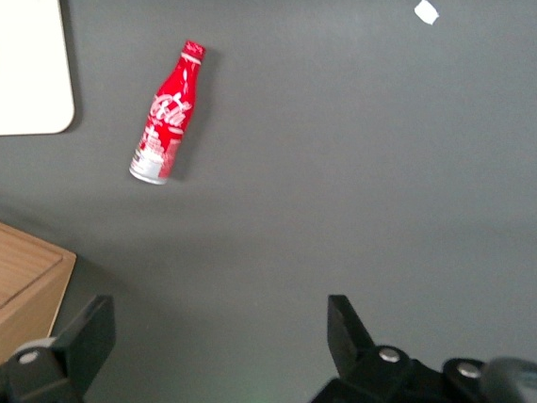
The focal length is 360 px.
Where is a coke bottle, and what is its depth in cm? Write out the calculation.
Location: (171, 110)
Edges: (146, 181), (194, 42)
Size in pixels = √((194 − 146)² + (181 − 42)²) = 147 px
True size ≈ 18.7 cm
Depth = focal length × true size / size in pixels = 360 × 18.7 / 147 = 45.8 cm
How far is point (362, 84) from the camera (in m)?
0.48
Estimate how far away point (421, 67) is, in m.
0.48
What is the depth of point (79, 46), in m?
0.49
